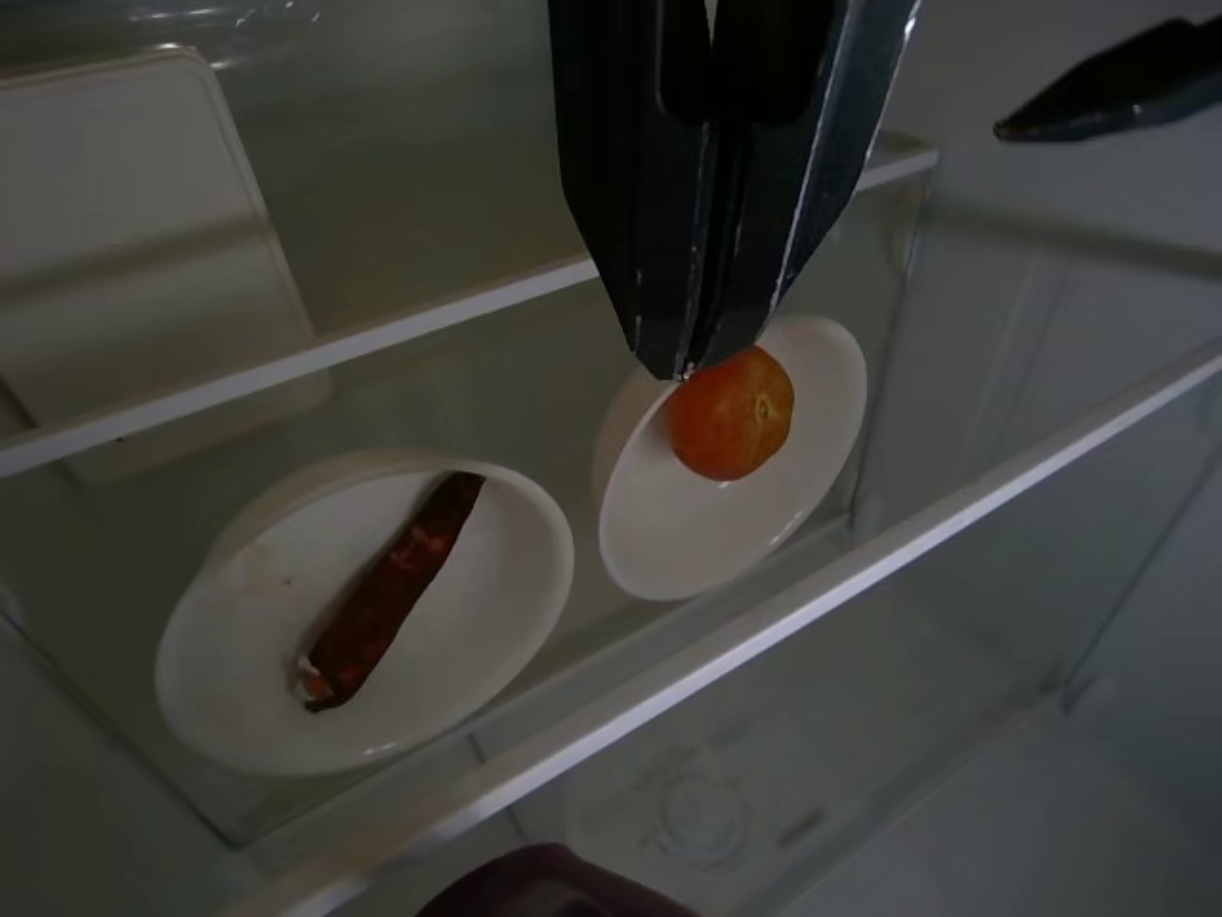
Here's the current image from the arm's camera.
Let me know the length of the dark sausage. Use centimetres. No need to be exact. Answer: 12 centimetres
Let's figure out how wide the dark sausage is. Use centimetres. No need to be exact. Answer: 2 centimetres
